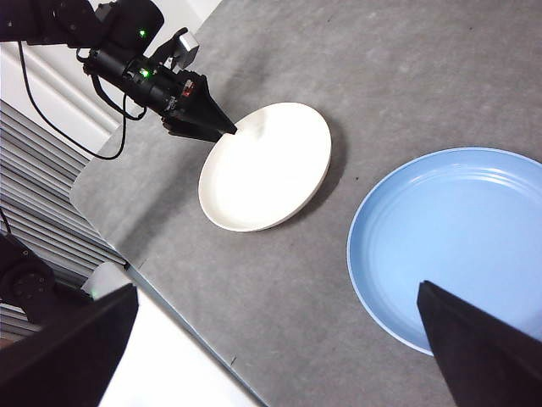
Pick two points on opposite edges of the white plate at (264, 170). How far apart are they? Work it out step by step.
True size: about 19.5 cm
Edges: (212, 221), (319, 114)
Size in the image = sqrt((319 - 212)^2 + (221 - 114)^2) = 151 px
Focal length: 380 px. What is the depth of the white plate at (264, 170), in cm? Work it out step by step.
Distance = focal length * true size / size in the image = 380 * 19.5 / 151 = 49.1 cm
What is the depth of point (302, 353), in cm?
37.9
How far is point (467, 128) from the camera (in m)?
0.410
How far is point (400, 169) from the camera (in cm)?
39.4
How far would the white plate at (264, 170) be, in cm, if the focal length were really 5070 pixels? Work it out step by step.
Distance = focal length * true size / size in the image = 5070 * 19.5 / 151 = 654.7 cm
